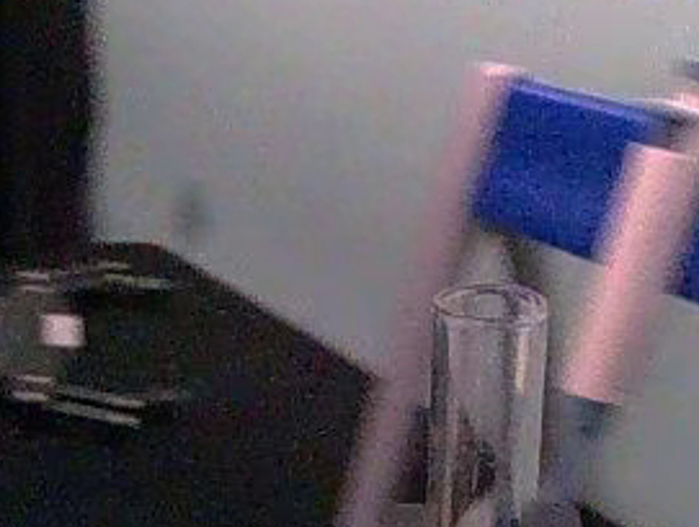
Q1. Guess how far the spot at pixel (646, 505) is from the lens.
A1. 585 mm

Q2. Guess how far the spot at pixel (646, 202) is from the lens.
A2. 371 mm

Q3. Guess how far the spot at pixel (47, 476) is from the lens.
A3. 631 mm

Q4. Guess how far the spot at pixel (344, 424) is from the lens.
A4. 702 mm

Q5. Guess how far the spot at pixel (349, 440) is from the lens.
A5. 680 mm

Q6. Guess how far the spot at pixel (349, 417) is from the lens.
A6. 710 mm

